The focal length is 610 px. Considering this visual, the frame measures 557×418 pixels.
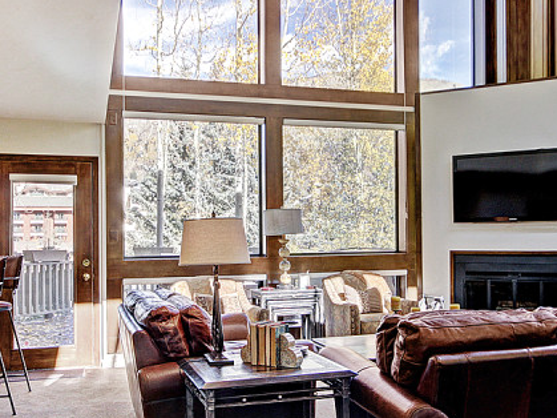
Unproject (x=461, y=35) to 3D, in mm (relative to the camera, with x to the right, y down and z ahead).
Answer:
(2294, -2164, 7664)

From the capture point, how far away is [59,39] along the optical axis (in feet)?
11.1

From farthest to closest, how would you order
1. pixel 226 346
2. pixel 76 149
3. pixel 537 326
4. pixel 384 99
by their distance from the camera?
pixel 384 99 > pixel 76 149 > pixel 226 346 > pixel 537 326

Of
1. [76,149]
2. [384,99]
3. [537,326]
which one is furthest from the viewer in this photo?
[384,99]

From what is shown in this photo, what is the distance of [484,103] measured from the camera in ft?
22.2

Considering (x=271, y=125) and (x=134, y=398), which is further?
(x=271, y=125)

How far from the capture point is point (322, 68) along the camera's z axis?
7134mm

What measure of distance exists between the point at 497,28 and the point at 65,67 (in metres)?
5.53

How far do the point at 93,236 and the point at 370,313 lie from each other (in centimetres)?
298

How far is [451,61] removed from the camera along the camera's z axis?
759 centimetres

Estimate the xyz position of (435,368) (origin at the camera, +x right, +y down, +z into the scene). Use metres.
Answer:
(0.63, 0.64, 2.44)

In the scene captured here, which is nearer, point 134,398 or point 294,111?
point 134,398

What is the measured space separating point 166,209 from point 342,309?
6.95ft

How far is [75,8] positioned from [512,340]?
2.53 metres

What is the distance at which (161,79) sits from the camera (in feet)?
21.1

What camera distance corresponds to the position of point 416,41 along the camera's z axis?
7.36 metres

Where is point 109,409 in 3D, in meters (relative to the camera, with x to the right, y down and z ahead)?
(-1.23, 1.46, 4.37)

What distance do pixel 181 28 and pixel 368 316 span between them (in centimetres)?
371

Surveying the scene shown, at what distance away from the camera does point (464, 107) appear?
22.5 ft

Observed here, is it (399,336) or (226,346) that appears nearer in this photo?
(399,336)

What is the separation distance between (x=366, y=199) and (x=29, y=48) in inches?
177

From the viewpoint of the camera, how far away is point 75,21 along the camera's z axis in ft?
10.3

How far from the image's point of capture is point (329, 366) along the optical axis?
2.80 m
